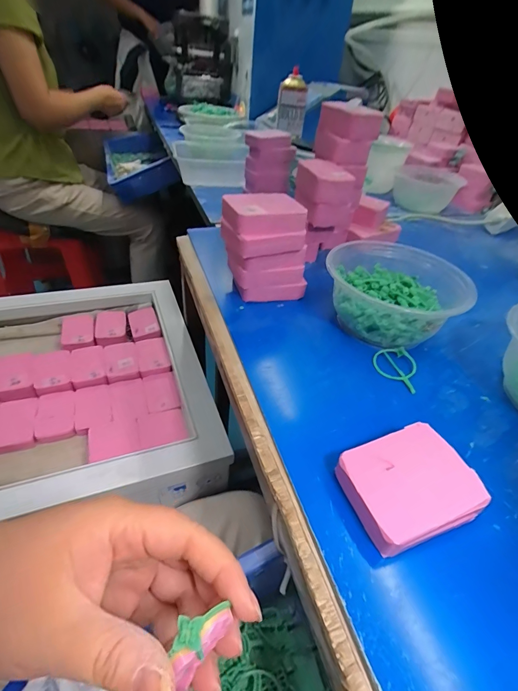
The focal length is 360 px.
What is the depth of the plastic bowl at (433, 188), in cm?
69.4
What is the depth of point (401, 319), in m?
0.331
